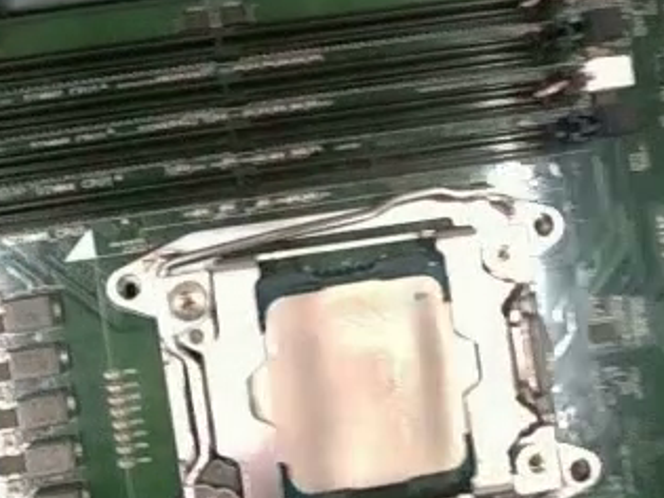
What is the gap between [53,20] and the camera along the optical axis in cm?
18.0

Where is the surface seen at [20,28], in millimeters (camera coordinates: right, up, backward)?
(-68, 48, -179)

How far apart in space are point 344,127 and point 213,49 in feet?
0.109

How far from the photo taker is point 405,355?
0.182m

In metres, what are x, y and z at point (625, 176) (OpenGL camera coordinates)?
(0.067, 0.017, -0.202)

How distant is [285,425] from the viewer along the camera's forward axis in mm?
177

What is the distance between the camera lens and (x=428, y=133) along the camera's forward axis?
0.193m

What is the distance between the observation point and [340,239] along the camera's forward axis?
18.6 cm

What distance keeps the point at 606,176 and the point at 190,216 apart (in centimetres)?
9.6

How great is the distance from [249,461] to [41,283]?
0.194ft

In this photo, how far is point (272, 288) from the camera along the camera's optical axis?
0.591 ft

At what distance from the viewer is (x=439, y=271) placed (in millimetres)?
186

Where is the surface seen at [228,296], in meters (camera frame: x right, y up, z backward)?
(-0.022, -0.010, -0.177)

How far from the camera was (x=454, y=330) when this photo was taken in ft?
0.608

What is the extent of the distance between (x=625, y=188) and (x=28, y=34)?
0.457 feet

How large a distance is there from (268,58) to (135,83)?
0.030 m

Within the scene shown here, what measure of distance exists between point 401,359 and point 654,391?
0.206 feet

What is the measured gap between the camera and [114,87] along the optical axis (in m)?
0.181
